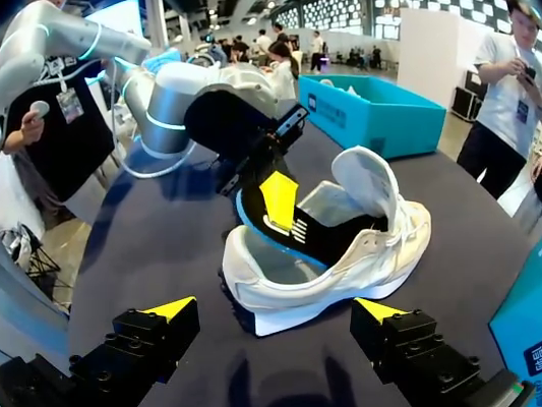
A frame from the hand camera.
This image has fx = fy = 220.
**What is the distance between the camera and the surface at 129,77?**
298mm

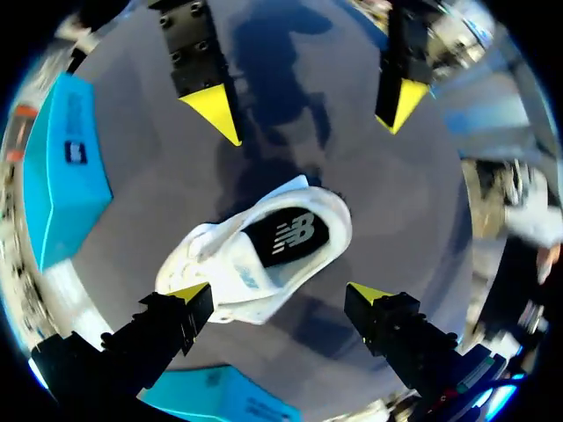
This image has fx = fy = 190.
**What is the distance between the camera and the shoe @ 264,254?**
217mm

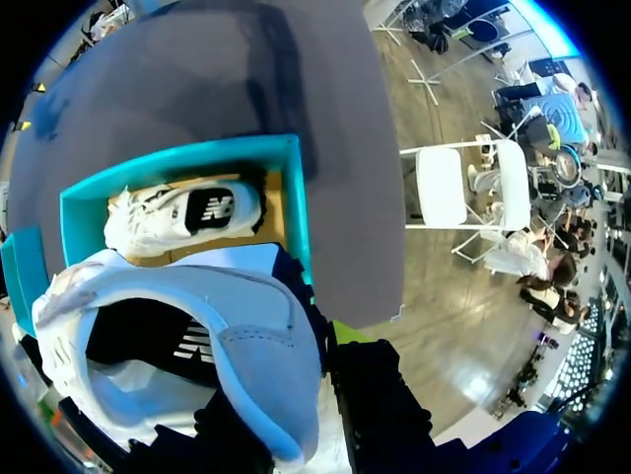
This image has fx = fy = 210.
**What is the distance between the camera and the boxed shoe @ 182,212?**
204mm

